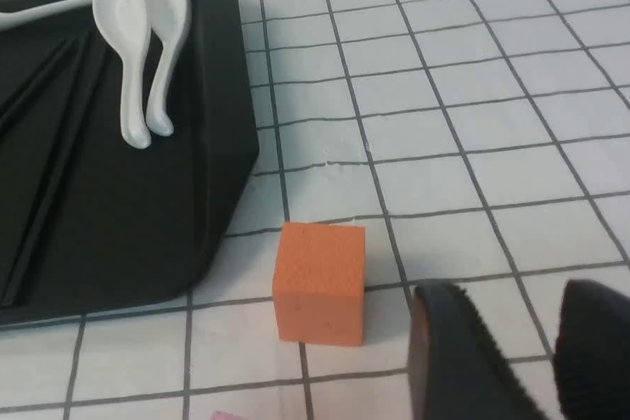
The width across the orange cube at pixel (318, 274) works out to three centimetres.
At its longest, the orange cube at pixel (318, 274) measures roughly five centimetres.
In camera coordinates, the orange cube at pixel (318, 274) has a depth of twenty-three centimetres.
